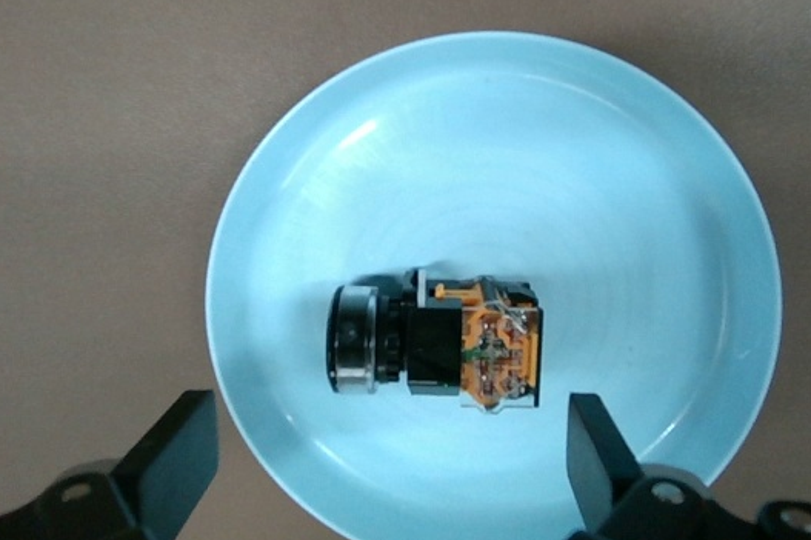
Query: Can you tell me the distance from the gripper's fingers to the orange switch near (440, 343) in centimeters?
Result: roughly 2.8 centimeters
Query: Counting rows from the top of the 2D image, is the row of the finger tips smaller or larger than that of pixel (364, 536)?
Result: smaller
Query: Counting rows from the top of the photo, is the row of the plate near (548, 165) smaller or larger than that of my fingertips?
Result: smaller
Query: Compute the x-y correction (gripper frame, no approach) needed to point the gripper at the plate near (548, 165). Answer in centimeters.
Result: right 4.9 centimeters / up 7.1 centimeters
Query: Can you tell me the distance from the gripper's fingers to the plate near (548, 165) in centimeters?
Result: roughly 9.4 centimeters
